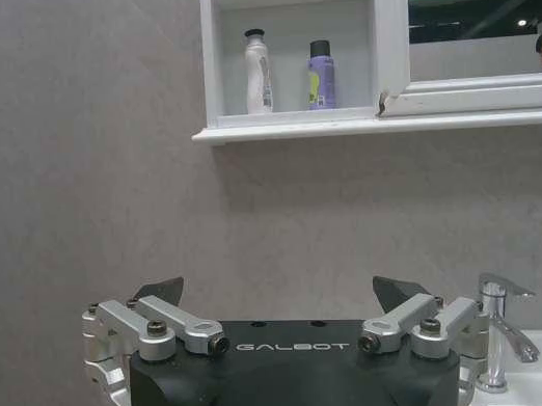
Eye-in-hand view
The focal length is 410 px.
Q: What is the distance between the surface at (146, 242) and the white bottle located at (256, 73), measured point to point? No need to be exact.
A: approximately 31 cm
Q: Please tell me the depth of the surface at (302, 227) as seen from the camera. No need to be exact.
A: approximately 62 cm
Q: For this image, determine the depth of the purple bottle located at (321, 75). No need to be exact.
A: approximately 54 cm
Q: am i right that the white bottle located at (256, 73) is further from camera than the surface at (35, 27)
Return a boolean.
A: false
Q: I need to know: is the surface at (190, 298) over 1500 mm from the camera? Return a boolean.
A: false
